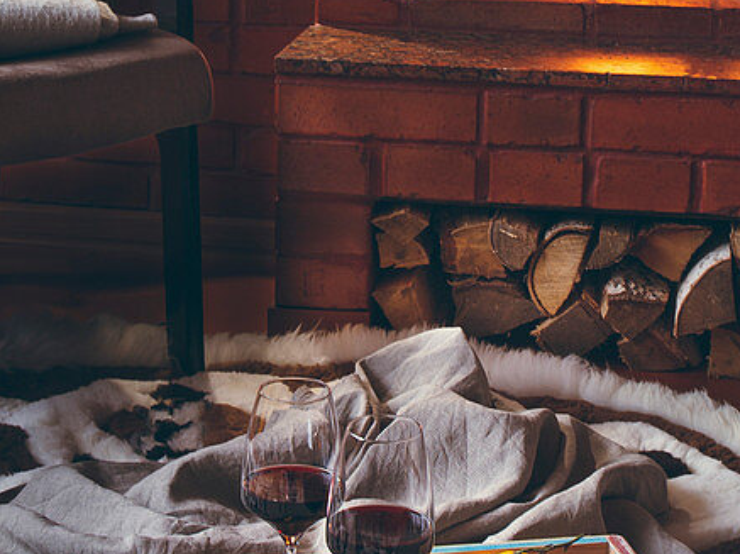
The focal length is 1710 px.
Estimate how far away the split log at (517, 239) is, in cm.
233.6
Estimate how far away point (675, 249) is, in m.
2.31
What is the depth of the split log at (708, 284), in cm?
226.2
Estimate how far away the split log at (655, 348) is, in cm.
229.5
